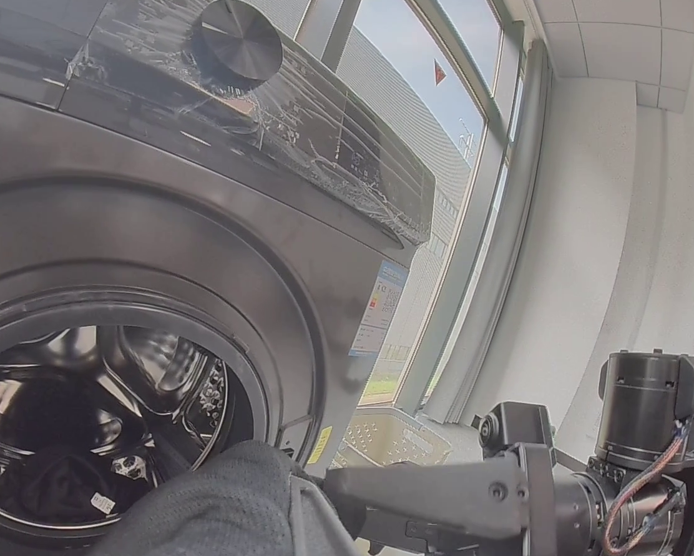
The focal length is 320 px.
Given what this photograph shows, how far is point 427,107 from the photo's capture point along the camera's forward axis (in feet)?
5.034

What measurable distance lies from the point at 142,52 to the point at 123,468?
1.910 feet

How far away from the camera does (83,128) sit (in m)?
0.124

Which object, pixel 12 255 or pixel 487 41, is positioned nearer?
pixel 12 255

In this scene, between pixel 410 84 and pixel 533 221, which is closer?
pixel 410 84

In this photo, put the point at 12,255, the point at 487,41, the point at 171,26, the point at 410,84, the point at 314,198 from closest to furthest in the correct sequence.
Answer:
the point at 12,255 < the point at 171,26 < the point at 314,198 < the point at 410,84 < the point at 487,41

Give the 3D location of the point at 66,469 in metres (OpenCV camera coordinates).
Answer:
(-0.353, 0.248, 0.272)

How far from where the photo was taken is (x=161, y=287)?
189mm

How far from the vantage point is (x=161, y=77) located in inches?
5.62

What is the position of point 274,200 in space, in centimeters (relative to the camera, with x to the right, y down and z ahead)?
(-5.0, -5.6, 22.6)

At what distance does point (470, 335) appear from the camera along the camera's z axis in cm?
210.2

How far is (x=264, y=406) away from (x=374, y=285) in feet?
0.548

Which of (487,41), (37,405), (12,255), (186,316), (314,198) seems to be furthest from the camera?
(487,41)

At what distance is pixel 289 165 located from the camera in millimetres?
226

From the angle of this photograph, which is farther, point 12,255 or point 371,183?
point 371,183

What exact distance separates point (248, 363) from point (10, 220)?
198 mm

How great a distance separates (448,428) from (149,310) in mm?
2301

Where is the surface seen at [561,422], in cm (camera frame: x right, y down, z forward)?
(148.2, 90.8, 191.1)

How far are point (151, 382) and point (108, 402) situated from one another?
8.4cm

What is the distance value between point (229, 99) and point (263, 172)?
54 mm

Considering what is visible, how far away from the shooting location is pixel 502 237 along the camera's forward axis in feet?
6.984

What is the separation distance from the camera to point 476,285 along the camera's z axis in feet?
7.045

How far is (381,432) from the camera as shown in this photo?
97.7 cm
